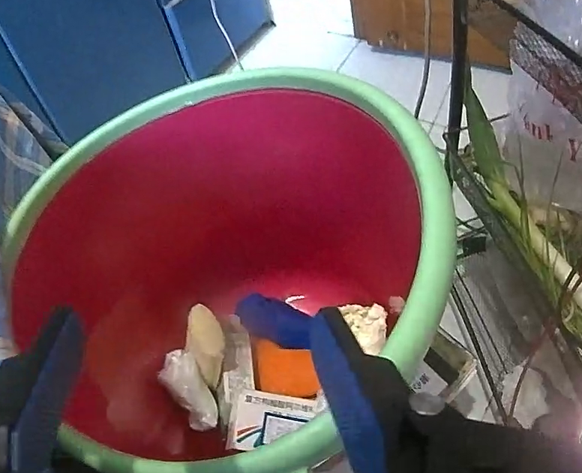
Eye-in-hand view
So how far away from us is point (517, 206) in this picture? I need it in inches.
17.8 in.

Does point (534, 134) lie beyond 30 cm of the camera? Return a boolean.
True

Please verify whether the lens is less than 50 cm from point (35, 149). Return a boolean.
True

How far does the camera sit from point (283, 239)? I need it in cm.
Roughly 38.8 cm.

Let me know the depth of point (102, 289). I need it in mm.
Maybe 316 mm.

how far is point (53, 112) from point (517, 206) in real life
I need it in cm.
Approximately 83.6 cm.

